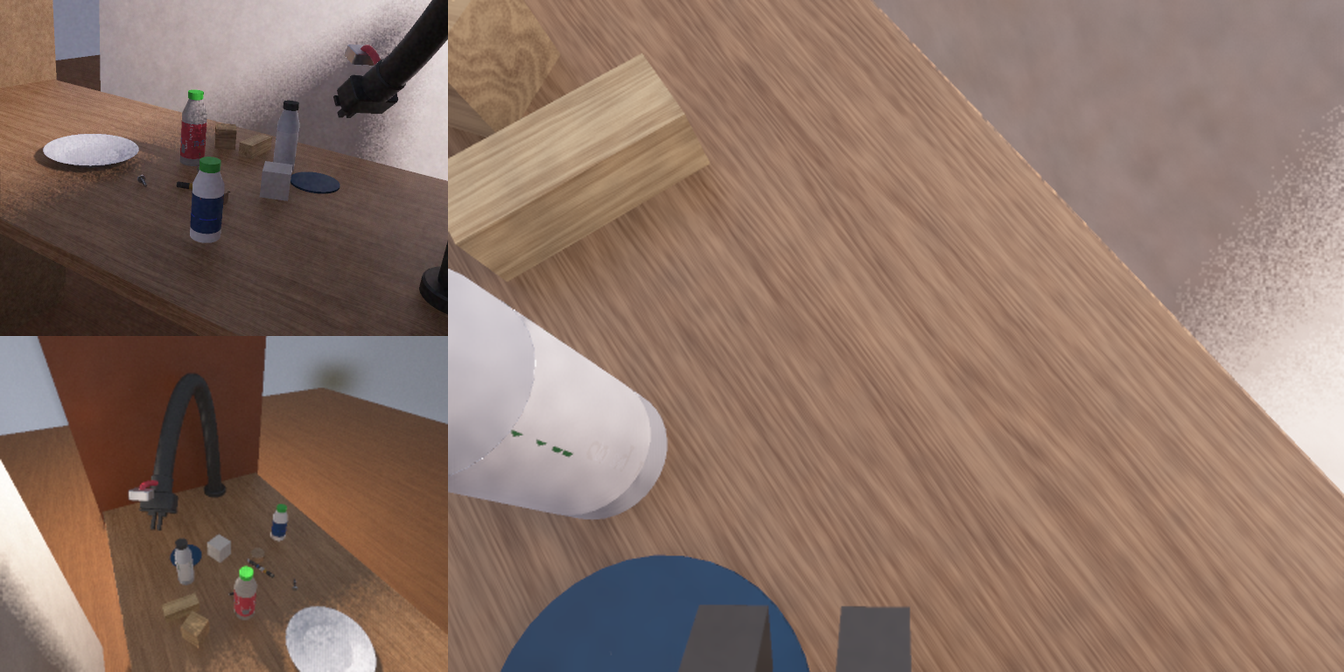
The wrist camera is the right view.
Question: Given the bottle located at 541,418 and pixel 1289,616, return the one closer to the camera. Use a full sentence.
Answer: The bottle located at 541,418 and pixel 1289,616 differ in depth, and the closer of them is the bottle located at 541,418.

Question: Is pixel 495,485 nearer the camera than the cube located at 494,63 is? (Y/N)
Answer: Y

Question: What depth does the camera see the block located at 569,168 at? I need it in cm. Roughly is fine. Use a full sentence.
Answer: The block located at 569,168 is at a depth of 23 cm.

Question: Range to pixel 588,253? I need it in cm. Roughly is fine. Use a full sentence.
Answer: The distance between the lens and pixel 588,253 is 26 cm.

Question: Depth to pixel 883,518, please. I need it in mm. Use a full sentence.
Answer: From the viewpoint of this photo, pixel 883,518 is 219 mm away.

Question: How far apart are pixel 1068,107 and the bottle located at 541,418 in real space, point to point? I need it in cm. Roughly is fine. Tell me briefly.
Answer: Straight-line distance, pixel 1068,107 to the bottle located at 541,418: 56 cm.

